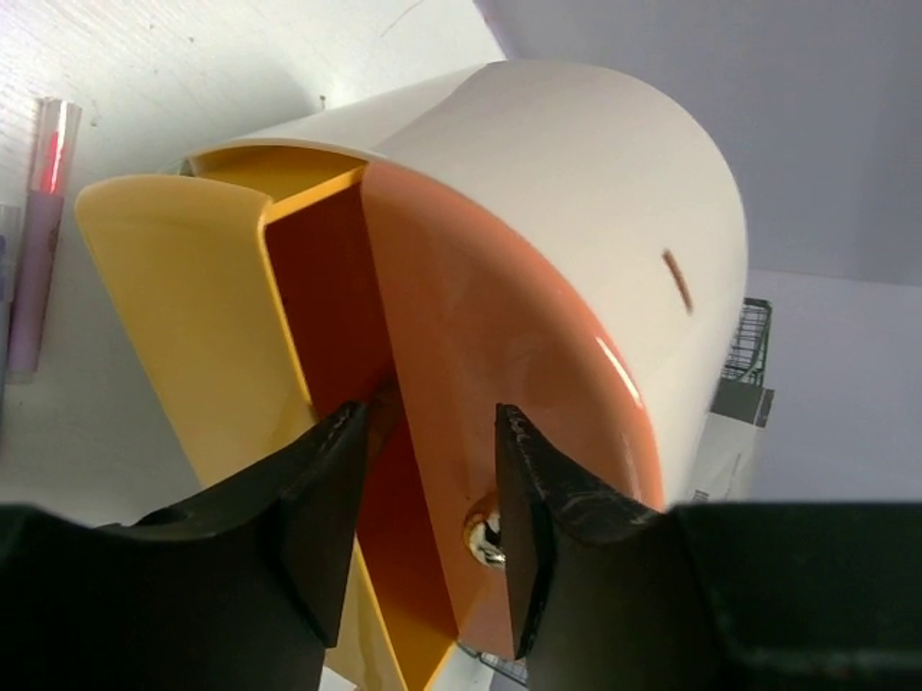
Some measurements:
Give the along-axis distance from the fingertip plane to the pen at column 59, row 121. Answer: ~14.1cm
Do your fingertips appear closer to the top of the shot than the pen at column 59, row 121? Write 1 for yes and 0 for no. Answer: 0
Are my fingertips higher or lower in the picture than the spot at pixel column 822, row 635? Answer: higher
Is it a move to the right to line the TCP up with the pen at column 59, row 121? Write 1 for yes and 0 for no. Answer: 0
